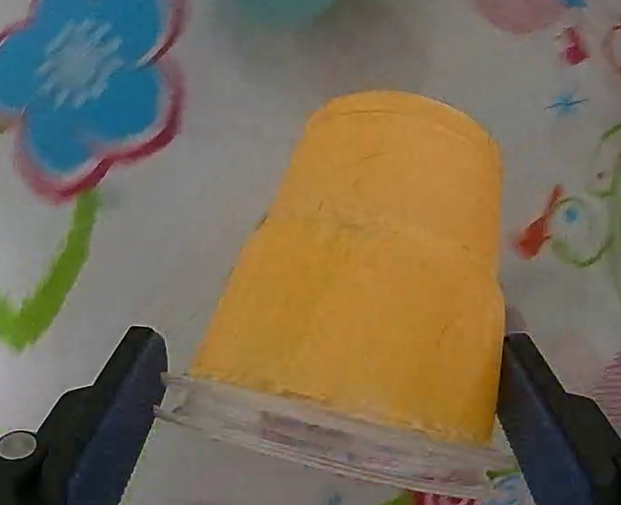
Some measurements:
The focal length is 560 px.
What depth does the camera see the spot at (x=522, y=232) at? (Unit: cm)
about 18.9 cm
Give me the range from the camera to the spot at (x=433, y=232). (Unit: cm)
about 10.1 cm
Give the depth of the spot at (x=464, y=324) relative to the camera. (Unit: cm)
about 9.5 cm
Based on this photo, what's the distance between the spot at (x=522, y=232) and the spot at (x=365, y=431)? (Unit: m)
about 0.131 m
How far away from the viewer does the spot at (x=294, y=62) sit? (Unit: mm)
about 187 mm
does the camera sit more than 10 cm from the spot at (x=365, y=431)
no
